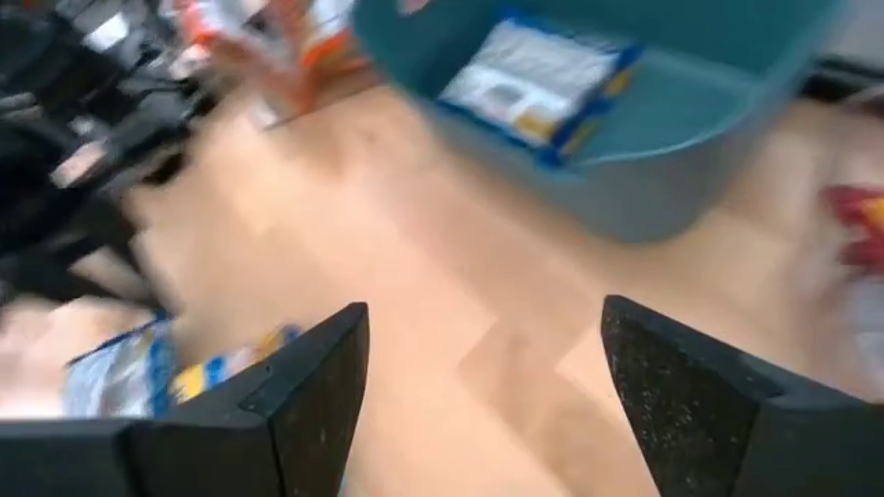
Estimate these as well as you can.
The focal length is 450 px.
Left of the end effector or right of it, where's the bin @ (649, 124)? right
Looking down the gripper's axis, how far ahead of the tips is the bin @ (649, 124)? approximately 23.5 cm
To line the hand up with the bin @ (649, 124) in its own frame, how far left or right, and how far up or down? 13.7 cm right; 2.7 cm up
